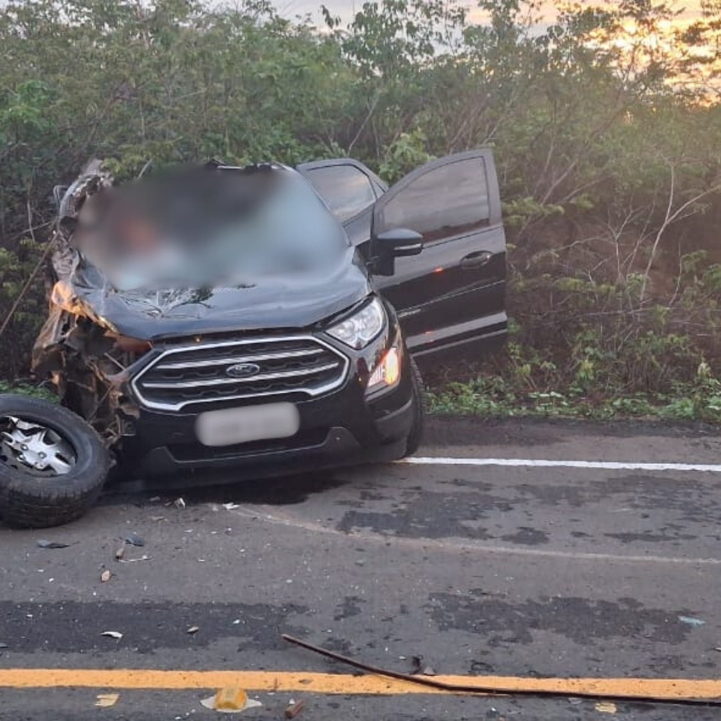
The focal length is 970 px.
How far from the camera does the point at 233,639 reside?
3.59 metres

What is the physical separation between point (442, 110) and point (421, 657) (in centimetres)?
798

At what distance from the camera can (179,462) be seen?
4.95m

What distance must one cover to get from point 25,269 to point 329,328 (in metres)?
3.95

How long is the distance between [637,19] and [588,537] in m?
6.87

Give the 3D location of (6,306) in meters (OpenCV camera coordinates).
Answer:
(-2.93, -0.45, 8.05)

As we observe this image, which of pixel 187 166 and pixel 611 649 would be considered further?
pixel 187 166

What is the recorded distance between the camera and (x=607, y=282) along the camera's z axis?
897cm

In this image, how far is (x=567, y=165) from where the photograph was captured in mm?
10141

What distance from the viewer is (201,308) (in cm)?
501

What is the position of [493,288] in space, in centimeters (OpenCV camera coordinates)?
(99, -54, 723)

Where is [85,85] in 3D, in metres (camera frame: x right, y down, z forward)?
(-2.36, -2.36, 8.31)

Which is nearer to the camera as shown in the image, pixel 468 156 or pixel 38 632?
pixel 38 632

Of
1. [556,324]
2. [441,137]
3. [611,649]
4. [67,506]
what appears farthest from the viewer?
[441,137]

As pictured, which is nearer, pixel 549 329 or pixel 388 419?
pixel 388 419

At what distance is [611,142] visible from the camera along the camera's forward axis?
10102 mm

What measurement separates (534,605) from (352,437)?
155cm

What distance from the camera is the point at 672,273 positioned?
1022 centimetres

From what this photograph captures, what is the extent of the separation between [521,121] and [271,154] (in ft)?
9.14

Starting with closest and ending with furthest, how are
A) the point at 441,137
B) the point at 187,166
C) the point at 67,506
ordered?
the point at 67,506 < the point at 187,166 < the point at 441,137

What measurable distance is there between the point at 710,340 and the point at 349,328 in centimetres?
471

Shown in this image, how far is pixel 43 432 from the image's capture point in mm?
5031

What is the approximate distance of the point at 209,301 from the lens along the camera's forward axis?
5070mm
